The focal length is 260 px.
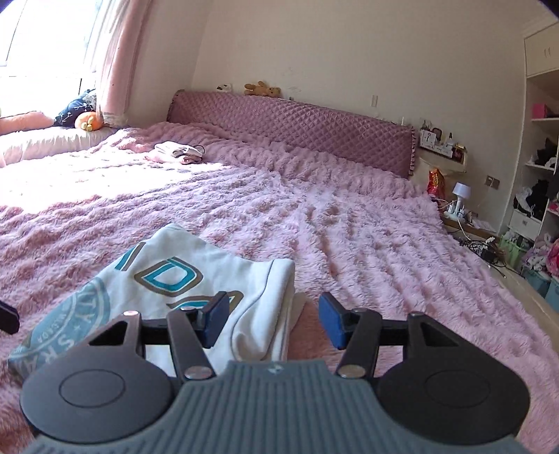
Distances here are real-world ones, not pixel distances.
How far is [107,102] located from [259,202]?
1.371 m

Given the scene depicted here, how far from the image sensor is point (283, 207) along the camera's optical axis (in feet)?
2.562

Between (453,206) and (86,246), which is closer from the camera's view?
(86,246)

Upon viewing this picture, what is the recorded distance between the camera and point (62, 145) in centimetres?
101.6

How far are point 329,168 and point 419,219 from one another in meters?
0.692

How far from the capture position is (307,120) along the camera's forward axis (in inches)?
69.65

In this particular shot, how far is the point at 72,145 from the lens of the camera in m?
1.093

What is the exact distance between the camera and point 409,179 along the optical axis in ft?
5.545

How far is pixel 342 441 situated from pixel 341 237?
1.901ft

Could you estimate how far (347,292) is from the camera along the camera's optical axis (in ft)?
1.229

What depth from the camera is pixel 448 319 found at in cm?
32.1

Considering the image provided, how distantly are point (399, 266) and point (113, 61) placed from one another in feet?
6.241

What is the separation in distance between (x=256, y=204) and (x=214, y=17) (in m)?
2.376

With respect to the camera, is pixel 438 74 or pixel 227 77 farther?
pixel 227 77

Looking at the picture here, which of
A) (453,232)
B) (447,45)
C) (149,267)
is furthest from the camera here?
(447,45)

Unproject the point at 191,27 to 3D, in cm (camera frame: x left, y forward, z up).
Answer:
(76.7, 173.3, 188.1)

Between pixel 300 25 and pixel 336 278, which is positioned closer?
pixel 336 278

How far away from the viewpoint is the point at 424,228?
832 mm

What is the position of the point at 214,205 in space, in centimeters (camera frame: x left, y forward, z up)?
(16.4, 68.8, 7.9)

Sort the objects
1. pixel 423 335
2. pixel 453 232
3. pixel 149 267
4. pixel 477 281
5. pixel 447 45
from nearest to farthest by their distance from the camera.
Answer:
1. pixel 423 335
2. pixel 149 267
3. pixel 477 281
4. pixel 453 232
5. pixel 447 45

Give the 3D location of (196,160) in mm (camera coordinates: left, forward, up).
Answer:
(447, 1390, 419)

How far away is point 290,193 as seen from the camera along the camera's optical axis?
3.324ft

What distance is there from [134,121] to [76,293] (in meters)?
1.842
